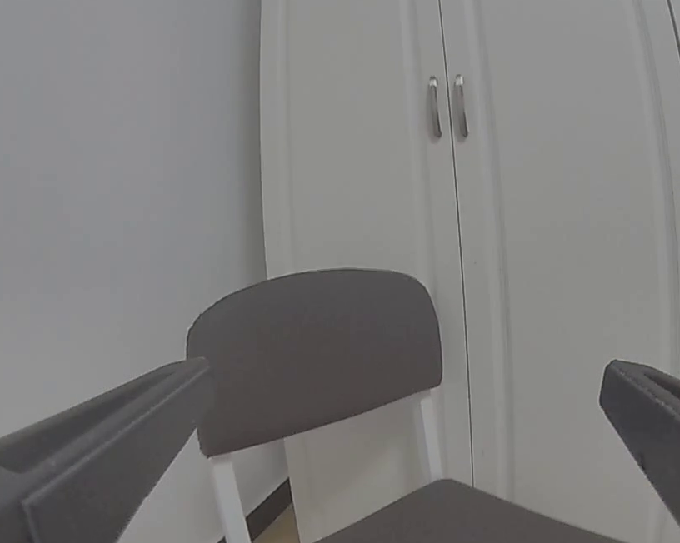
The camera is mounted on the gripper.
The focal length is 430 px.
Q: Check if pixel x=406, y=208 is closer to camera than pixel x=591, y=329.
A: no
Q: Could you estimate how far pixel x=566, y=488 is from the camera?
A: roughly 698 mm
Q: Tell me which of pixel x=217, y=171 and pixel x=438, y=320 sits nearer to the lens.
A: pixel x=438, y=320
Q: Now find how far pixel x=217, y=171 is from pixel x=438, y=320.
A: roughly 658 mm
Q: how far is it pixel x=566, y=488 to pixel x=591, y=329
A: roughly 306 mm
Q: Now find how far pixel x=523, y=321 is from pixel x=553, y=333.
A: roughly 54 mm
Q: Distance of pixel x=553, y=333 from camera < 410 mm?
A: no
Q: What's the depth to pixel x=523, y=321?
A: roughly 685 mm
